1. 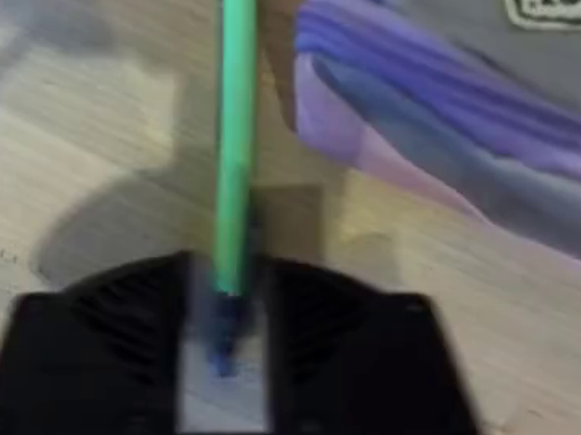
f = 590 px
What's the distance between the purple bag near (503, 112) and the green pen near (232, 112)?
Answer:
8.7 centimetres
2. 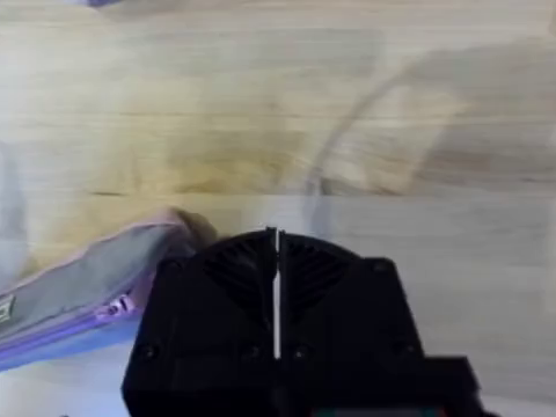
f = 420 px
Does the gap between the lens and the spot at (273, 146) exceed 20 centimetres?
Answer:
Yes
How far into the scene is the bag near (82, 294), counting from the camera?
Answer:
27.3 centimetres
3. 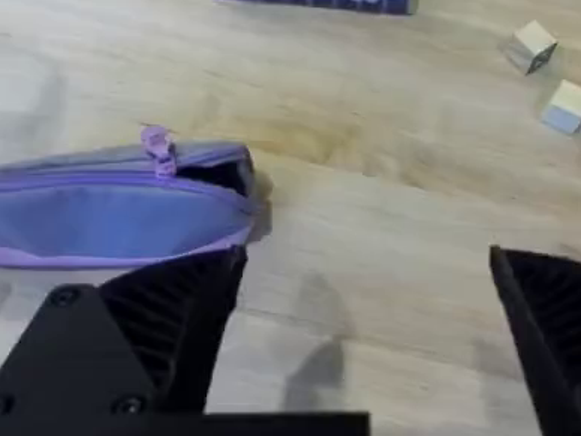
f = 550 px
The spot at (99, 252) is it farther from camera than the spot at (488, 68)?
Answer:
No
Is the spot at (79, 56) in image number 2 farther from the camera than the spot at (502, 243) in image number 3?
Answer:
No
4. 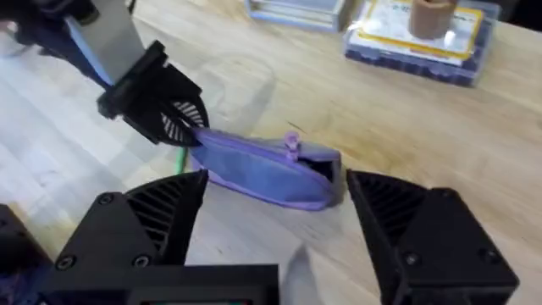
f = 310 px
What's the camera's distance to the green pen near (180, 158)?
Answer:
49.5 centimetres
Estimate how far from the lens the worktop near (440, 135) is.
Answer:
42.7 centimetres
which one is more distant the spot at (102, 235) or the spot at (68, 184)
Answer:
The spot at (68, 184)
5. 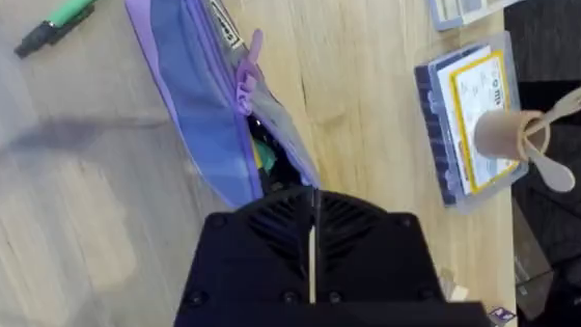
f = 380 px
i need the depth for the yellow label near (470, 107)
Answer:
44.6 centimetres
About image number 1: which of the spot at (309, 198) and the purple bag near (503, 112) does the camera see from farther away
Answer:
The spot at (309, 198)
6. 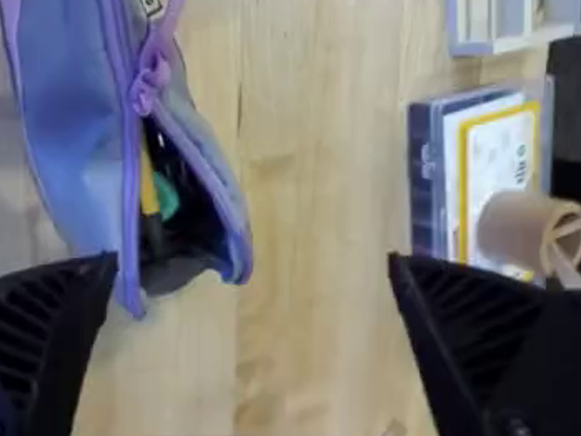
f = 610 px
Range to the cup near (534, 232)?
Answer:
46.2 centimetres
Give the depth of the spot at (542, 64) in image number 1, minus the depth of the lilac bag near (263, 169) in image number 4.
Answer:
-24.8 centimetres
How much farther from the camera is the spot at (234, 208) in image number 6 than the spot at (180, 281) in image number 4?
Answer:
20.1 centimetres
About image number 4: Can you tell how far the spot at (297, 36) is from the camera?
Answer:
56.3 centimetres
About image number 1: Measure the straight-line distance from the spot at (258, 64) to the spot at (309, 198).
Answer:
4.8 centimetres
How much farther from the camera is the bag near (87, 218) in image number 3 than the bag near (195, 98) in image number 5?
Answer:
10.6 centimetres
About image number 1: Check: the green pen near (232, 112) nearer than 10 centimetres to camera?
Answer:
No
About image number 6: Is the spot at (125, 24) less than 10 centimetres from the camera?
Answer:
No
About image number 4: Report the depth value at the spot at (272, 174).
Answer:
37.3 centimetres
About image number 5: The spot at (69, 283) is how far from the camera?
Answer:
32.6 centimetres
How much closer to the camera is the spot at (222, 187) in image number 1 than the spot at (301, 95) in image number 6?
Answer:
22.4 centimetres
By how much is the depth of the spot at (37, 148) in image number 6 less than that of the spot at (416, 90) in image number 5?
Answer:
15.4 centimetres
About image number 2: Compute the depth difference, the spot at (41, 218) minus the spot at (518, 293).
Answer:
10.2 centimetres
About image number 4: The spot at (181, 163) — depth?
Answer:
49.1 centimetres
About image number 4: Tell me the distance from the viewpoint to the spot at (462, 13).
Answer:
46.0 centimetres
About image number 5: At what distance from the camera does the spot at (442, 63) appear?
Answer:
41.8 centimetres
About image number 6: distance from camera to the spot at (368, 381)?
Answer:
52.4 centimetres
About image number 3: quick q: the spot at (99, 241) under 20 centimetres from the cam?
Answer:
No
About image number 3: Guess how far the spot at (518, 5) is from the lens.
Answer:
51.6 centimetres
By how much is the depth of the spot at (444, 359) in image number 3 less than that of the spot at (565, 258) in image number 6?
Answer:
6.6 centimetres
